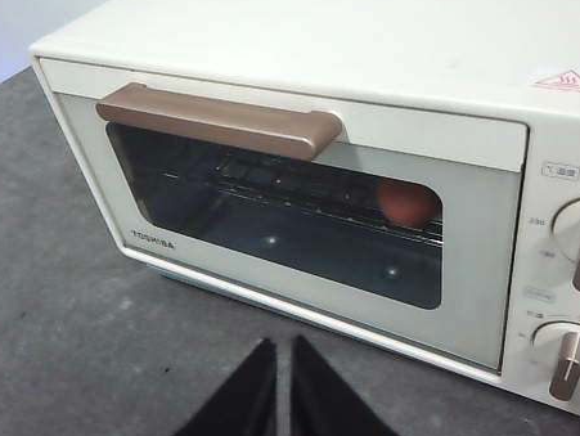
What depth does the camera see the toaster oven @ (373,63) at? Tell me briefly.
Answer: About 26.7cm.
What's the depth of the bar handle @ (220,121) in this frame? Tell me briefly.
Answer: 27.2cm.
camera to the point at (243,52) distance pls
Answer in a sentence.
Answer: It's about 29.9cm away.
